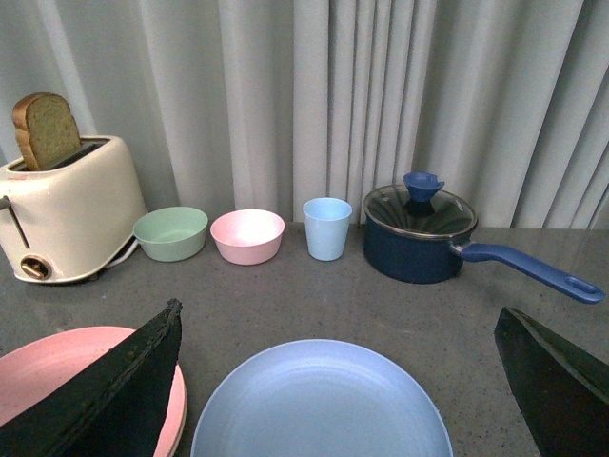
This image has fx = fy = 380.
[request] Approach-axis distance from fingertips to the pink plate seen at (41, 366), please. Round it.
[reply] about 20 cm
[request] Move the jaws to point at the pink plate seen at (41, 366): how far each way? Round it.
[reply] 29 cm left, 25 cm down
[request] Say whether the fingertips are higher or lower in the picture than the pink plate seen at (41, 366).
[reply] higher
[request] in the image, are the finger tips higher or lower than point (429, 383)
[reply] higher
